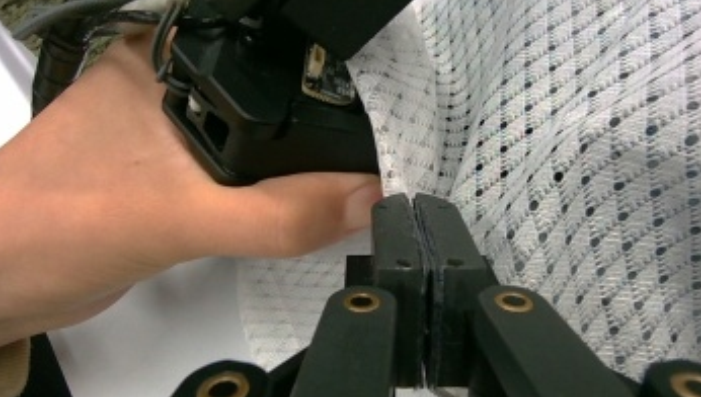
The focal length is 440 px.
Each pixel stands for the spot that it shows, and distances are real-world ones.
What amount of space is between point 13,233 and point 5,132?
0.809 feet

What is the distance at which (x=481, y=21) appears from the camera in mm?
174

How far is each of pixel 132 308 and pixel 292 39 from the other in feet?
0.533

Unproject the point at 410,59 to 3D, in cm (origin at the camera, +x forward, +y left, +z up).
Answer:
(15.8, -2.2, 5.0)

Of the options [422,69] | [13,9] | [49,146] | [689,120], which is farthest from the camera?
[13,9]

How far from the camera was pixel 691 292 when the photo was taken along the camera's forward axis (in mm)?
118

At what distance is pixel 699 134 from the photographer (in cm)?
10.8

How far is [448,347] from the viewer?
8.0 centimetres

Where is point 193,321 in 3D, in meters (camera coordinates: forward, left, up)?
(0.202, 0.071, -0.056)

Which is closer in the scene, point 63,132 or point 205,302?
point 63,132

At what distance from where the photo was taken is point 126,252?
0.432 ft

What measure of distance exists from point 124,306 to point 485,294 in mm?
196

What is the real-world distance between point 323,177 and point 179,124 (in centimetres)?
4.2

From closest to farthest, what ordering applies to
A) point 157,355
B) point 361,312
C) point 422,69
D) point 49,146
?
point 361,312 → point 49,146 → point 422,69 → point 157,355

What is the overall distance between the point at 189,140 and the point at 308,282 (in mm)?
96

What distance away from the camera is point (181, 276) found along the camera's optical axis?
216 mm

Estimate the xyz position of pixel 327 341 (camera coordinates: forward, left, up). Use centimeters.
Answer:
(6.3, 0.3, -2.1)

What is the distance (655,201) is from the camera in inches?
4.63

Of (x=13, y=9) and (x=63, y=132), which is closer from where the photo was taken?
(x=63, y=132)

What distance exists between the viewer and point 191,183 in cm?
12.2

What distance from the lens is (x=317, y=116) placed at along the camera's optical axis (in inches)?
4.50

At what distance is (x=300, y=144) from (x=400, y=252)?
45 mm

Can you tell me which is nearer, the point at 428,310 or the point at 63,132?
the point at 428,310
